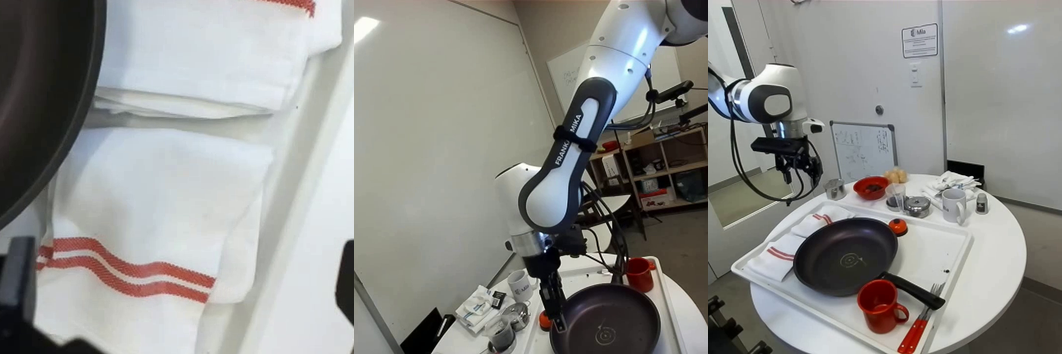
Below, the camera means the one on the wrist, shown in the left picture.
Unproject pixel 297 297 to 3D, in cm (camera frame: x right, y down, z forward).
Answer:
(9.5, 9.8, 46.6)

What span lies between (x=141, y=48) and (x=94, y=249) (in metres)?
0.143

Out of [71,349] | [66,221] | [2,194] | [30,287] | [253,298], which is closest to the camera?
[71,349]

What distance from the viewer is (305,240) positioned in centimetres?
45.3

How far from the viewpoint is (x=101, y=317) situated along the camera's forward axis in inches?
16.29

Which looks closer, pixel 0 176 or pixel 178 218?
pixel 0 176

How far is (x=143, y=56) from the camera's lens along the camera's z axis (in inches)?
14.11

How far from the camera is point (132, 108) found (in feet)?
1.207

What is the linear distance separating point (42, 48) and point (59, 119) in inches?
2.13

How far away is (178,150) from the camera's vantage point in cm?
37.7

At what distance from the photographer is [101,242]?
387 mm

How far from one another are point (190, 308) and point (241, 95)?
15.8 centimetres

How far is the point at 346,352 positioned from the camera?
49.7cm

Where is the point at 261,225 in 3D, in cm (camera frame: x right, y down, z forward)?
(6.1, 3.6, 42.8)

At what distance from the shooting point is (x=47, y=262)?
385 mm

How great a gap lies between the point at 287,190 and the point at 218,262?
0.235ft

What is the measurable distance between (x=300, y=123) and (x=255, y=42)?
73 millimetres

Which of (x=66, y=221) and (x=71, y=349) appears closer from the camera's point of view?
(x=71, y=349)

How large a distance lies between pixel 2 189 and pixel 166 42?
0.140 m

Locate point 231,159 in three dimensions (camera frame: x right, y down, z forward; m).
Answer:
(0.035, -0.012, 0.386)

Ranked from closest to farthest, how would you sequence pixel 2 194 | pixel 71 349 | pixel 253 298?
pixel 71 349 → pixel 2 194 → pixel 253 298

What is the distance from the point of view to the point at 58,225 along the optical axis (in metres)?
0.381

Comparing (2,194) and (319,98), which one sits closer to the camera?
(2,194)
